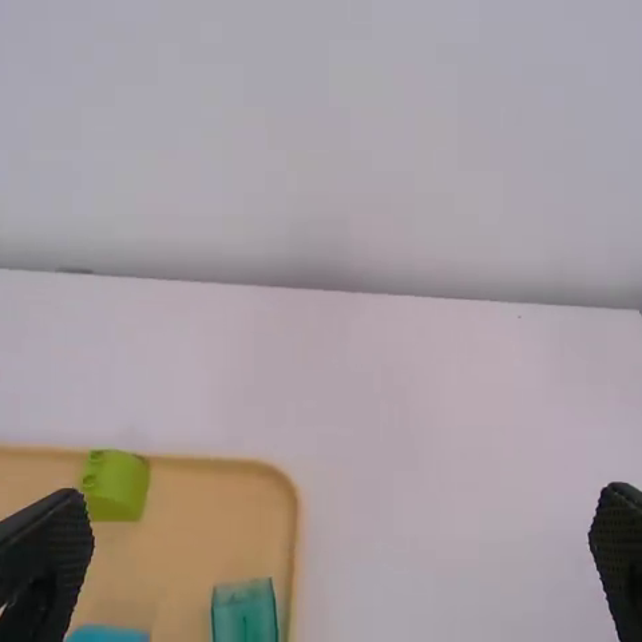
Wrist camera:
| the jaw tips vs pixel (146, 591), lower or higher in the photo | higher |
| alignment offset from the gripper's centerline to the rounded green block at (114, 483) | 14 cm left / 15 cm down |
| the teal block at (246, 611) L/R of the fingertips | left |
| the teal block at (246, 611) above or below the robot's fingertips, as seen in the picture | below |
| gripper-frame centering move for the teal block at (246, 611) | 5 cm left / 19 cm down |
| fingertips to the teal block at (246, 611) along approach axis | 11 cm |
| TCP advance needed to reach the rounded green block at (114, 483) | 17 cm |
